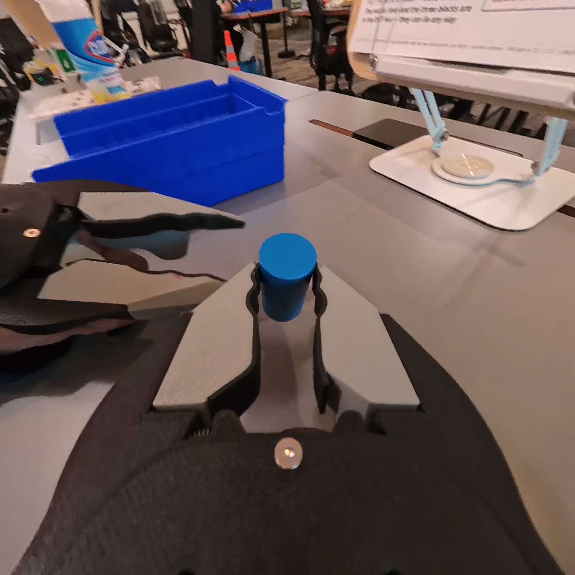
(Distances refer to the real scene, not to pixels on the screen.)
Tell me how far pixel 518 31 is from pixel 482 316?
0.720ft

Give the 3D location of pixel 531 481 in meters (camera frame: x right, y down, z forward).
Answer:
(0.139, 0.110, 0.137)

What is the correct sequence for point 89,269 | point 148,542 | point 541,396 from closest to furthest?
point 148,542
point 89,269
point 541,396

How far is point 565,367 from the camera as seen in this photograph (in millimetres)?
172

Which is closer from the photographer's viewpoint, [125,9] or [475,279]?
[475,279]

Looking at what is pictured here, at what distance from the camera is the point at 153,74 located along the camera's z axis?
1.051 metres

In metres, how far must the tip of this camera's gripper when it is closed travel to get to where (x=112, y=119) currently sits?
0.436

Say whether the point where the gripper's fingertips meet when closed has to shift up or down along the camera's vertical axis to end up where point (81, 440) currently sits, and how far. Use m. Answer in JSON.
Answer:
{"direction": "down", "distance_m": 0.050}

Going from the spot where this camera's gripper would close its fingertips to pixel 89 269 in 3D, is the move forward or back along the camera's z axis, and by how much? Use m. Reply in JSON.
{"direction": "back", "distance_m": 0.024}

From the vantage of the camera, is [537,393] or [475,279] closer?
[537,393]

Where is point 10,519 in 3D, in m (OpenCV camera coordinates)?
(-0.170, 0.142, 0.148)

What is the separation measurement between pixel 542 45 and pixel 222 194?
0.327 m

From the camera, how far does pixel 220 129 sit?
0.279 m

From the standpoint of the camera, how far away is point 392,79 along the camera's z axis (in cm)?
27.1

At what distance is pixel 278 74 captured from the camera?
4096 mm

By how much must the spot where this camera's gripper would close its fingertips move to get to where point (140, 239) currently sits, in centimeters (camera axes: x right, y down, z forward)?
(-10.5, -2.0, 2.0)

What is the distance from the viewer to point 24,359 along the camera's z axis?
0.210m

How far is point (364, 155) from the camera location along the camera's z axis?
0.404 meters

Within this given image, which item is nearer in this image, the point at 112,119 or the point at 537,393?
the point at 537,393

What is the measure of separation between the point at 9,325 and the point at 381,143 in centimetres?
51.6

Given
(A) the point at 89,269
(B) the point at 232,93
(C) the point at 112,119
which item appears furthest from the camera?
(B) the point at 232,93

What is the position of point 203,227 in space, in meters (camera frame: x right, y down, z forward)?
(-0.060, -0.043, 0.173)

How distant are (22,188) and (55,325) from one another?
0.092m

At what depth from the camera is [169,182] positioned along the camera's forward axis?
29.5 cm

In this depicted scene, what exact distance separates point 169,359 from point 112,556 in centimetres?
4.3

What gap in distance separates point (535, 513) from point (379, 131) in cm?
53.2

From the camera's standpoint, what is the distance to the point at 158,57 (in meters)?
3.910
